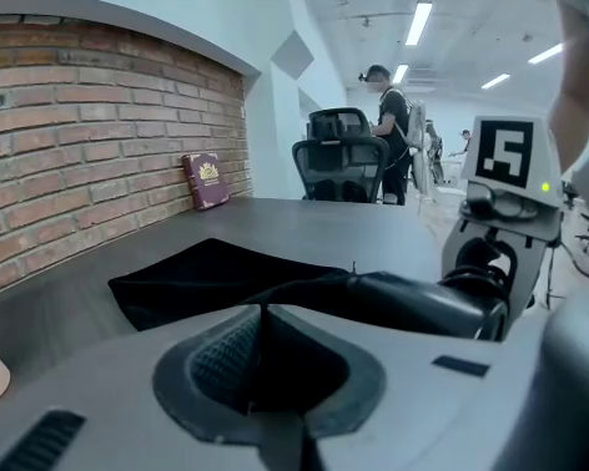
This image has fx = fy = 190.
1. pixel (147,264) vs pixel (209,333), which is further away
The farther one is pixel (147,264).
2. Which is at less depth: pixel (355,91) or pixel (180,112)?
Pixel (180,112) sits closer.
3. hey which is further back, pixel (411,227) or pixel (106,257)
That's pixel (411,227).
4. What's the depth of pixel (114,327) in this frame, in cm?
That's 17.4 cm.
